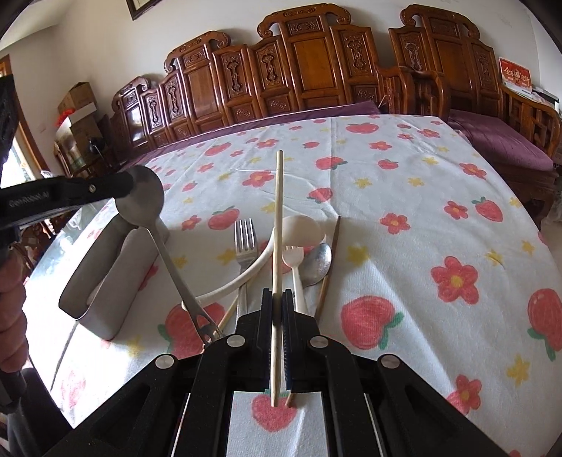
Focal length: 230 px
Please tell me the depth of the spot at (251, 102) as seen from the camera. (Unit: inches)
roughly 46.4 in
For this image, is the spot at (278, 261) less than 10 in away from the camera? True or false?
true
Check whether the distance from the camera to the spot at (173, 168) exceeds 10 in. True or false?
true
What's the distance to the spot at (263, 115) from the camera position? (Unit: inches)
roughly 47.6 in
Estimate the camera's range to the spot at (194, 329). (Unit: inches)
roughly 7.8 in
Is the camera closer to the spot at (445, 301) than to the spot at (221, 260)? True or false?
true
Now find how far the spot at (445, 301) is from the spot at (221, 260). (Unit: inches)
roughly 9.5 in
